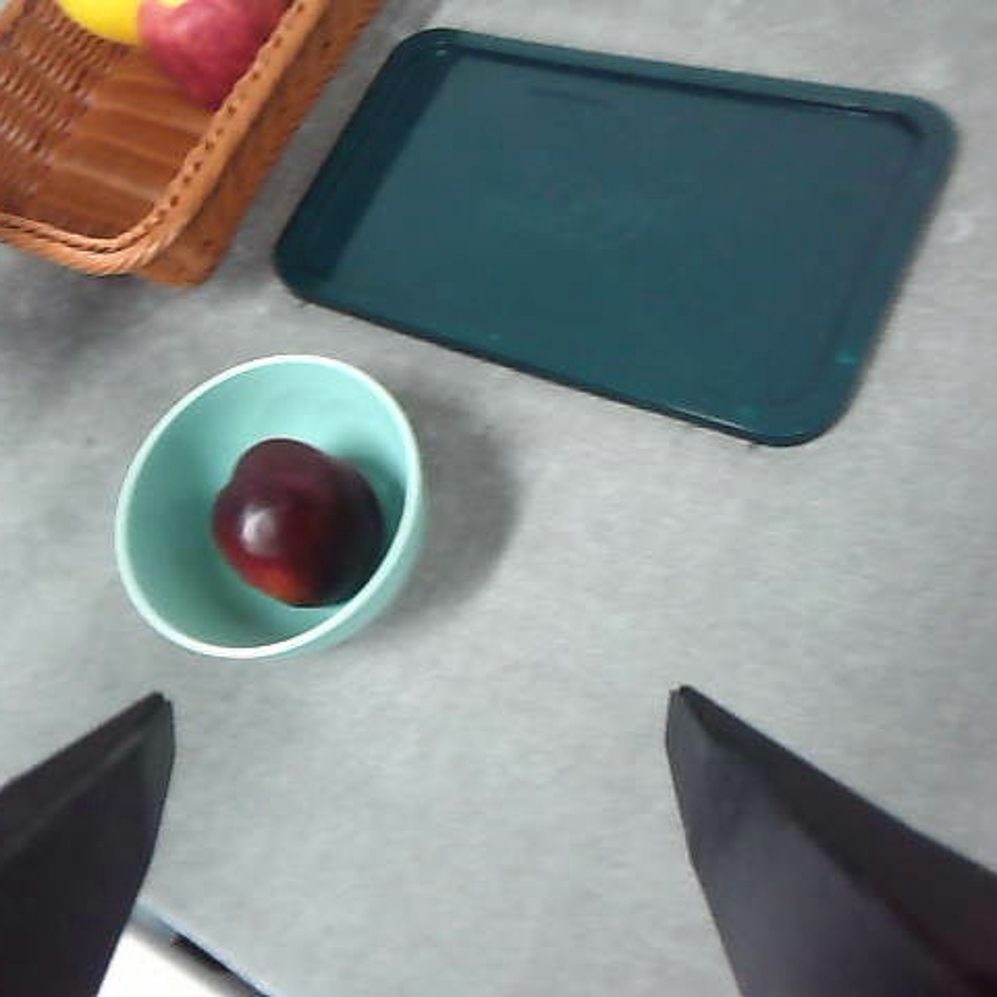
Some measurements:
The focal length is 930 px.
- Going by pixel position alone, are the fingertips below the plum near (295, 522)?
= yes
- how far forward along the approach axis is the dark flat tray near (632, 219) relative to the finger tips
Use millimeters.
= 316
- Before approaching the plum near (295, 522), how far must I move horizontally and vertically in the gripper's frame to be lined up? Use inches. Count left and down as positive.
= 1.7, 2.2
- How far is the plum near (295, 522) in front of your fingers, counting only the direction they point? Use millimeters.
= 198
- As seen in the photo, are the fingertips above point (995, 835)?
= yes
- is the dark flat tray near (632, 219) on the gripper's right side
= yes
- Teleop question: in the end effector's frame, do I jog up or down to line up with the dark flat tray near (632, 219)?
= up
